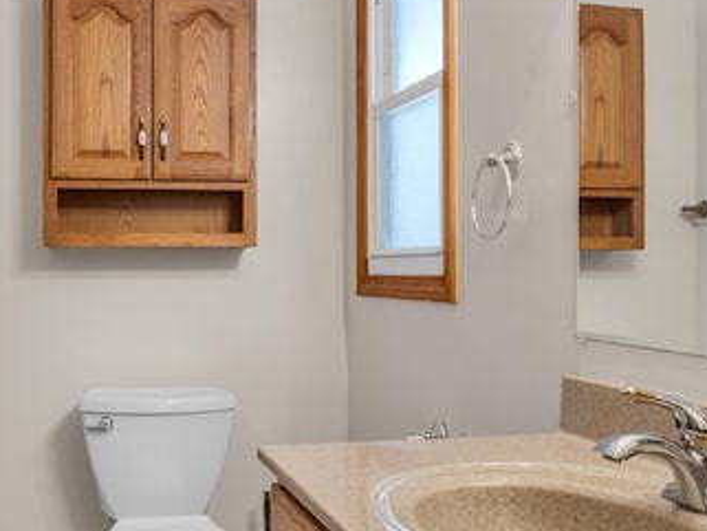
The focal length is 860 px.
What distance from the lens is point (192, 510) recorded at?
2.44 metres

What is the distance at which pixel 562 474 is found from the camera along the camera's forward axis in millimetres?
1245

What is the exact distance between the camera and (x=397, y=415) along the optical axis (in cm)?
238

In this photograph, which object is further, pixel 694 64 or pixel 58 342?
pixel 58 342

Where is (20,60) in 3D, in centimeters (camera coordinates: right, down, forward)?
(-101, -62, 251)

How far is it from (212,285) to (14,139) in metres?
0.75

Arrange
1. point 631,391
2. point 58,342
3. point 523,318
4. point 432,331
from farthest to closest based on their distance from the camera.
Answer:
1. point 58,342
2. point 432,331
3. point 523,318
4. point 631,391

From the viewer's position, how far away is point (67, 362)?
255cm

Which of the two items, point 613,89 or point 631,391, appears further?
point 613,89

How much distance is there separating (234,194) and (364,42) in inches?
24.1

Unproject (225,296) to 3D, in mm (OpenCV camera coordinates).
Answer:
(-408, 98, 2699)

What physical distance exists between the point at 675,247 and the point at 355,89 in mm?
1539

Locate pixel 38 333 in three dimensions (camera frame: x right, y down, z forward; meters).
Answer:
(-0.96, 0.21, 2.52)

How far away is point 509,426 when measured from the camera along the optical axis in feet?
5.89

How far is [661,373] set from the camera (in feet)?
4.54

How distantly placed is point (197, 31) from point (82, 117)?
0.42 metres

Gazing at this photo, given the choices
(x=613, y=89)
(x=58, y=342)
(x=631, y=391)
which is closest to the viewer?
(x=631, y=391)

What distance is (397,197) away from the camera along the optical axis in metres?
2.51

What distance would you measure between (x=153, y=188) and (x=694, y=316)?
5.22 feet

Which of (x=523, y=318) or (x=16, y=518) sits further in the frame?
(x=16, y=518)

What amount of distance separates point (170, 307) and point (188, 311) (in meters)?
0.06

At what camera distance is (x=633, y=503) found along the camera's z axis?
1117mm

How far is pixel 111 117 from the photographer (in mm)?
2391
